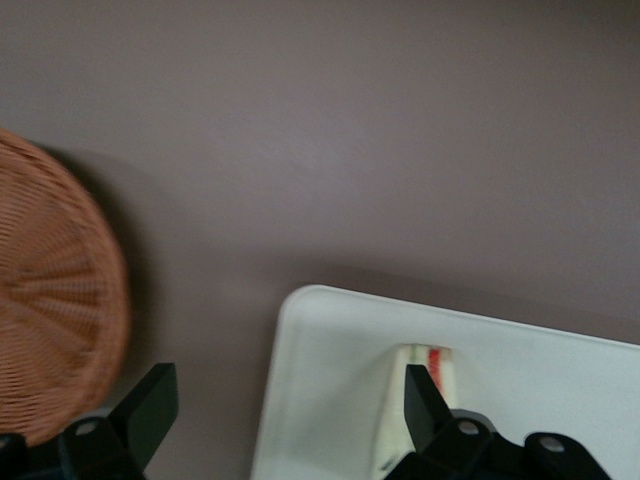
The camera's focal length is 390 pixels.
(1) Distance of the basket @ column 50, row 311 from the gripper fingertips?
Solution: about 313 mm
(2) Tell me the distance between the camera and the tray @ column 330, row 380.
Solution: about 360 mm
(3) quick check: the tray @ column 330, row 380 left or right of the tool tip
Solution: right
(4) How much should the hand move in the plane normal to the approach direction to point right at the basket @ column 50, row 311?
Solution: left: 241 mm, down: 42 mm
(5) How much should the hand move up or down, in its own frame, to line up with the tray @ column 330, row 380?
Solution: down: 105 mm
